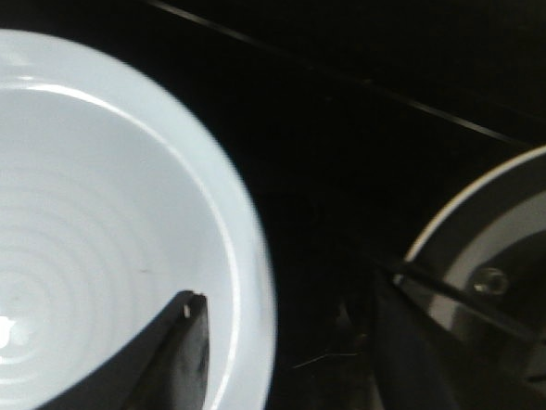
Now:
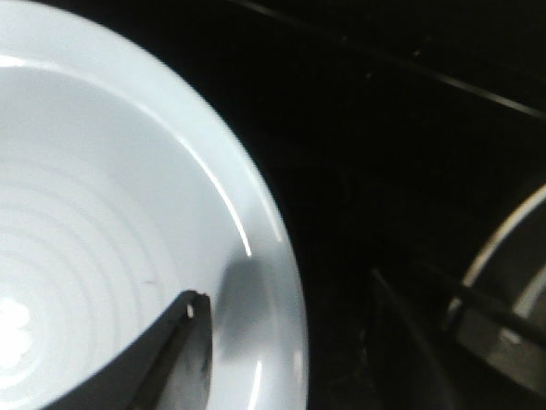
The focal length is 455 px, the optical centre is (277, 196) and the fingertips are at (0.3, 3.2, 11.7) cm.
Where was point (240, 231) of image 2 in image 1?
[225, 230]
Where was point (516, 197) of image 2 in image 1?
[444, 197]
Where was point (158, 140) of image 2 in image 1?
[152, 151]
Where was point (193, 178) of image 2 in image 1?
[184, 185]
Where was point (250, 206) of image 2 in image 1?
[234, 210]
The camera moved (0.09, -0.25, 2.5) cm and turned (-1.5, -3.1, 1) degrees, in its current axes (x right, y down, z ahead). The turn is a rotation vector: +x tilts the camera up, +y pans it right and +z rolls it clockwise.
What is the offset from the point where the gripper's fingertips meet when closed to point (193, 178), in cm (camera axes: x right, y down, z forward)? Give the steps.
Same point in image 1: (184, 185)
Lens distortion: small
Corrected for the turn = (184, 185) rotated by (1.5, 3.1, -1) degrees = (209, 175)
Disparity in x = 209 - 193 = 16 px
Pixels from centre = 209 - 277 = -68 px
Depth = (focal length * move right - pixels from centre * move ahead) / disparity = (455 * 0.09 - (-68) * 2.5) / 16 = (40.95 - (-170)) / 16 = 210.95 / 16 = 13.2 cm
Right of the camera = (x - centre x) * depth / focal length = (193 - 277) * 13.2 / 455 = -2.4 cm
Down from the camera = (y - centre y) * depth / focal length = (178 - 196) * 13.2 / 455 = -0.5 cm
Offset = (right, down, depth) - fingertips = (-2.4, -0.5, 13.2) - (0.3, 3.2, 11.7) = (-2.7, -3.7, 1.5) cm
Between the fingers? no
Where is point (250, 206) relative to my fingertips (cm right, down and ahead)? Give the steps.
Same point in image 1: (234, 210)
Lens distortion: small
Corrected for the turn = (234, 210) rotated by (1.5, 3.1, -1) degrees = (259, 199)
Disparity in x = 259 - 250 = 9 px, too small to triangulate
Estimated depth: about 11.8 cm
Right of the camera = (x - centre x) * depth / focal length = (250 - 277) * 11.8 / 455 = -0.7 cm
Down from the camera = (y - centre y) * depth / focal length = (206 - 196) * 11.8 / 455 = 0.3 cm
Offset = (right, down, depth) - fingertips = (-0.7, 0.3, 11.8) - (0.3, 3.2, 11.7) = (-1.0, -2.9, 0.1) cm
Between the fingers? no
